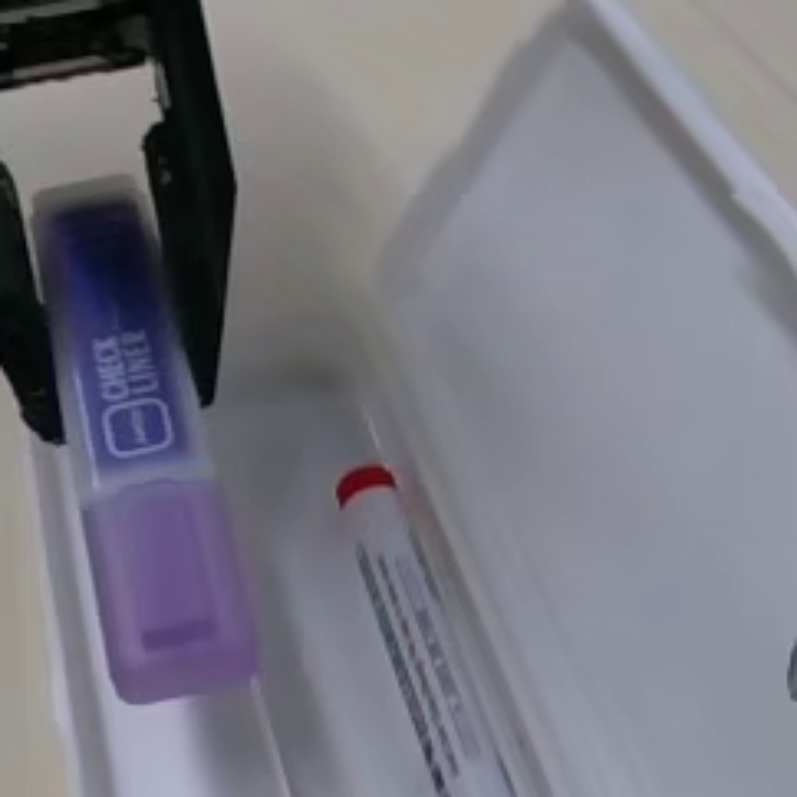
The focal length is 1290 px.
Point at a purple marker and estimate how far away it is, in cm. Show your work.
Location: (172, 597)
Endpoints: (72, 453), (201, 429)
Span in pixels = sqrt((201 - 72)^2 + (453 - 429)^2) = 131 px
True span ≈ 2.4 cm
Depth = focal length * true span / span in pixels = 1290 * 2.4 / 131 = 23.6 cm
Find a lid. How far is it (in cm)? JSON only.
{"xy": [693, 456], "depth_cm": 22.6}
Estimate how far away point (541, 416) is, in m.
0.263
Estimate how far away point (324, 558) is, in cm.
28.8
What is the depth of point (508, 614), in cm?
26.4
